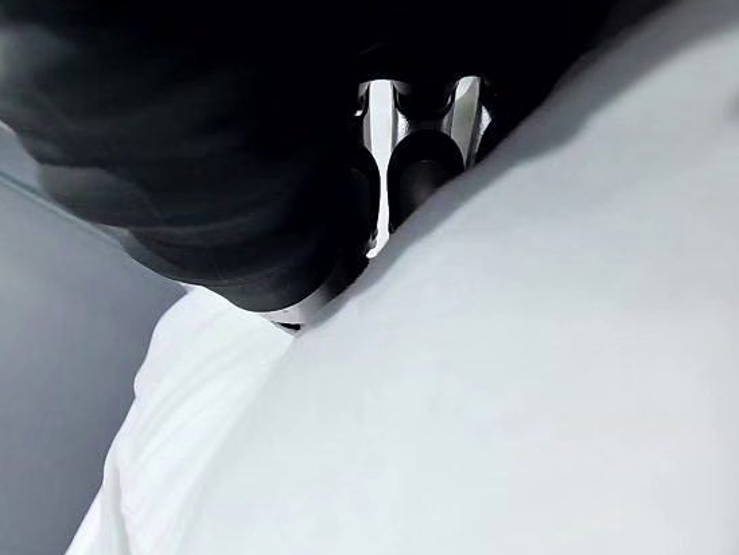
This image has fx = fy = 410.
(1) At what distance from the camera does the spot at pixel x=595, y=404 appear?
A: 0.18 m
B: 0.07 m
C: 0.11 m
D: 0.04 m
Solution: D
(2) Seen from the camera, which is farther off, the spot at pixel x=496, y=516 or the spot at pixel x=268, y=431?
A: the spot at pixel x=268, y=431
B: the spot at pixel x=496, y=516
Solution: A
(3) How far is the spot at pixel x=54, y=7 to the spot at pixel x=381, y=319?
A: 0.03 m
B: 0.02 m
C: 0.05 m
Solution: C
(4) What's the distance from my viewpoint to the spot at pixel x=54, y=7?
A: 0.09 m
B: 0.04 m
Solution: B
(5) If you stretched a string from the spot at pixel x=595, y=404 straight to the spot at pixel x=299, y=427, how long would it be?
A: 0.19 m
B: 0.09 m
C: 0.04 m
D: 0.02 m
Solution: C
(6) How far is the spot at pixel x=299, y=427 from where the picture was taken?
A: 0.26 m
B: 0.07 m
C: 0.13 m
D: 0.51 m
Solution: B
